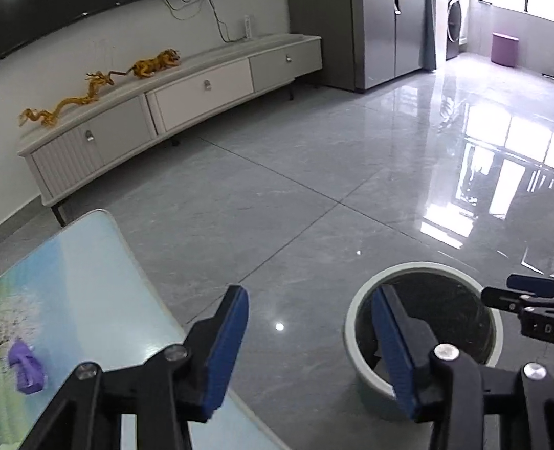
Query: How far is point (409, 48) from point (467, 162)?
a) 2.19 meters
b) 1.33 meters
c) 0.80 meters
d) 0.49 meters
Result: b
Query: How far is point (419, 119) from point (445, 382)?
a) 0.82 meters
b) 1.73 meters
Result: b
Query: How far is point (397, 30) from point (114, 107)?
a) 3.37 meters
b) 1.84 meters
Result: b
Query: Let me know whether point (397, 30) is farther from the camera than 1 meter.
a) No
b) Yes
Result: b
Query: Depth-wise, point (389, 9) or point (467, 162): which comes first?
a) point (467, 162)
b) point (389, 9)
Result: a
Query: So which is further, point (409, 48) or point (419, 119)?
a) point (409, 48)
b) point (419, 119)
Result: a
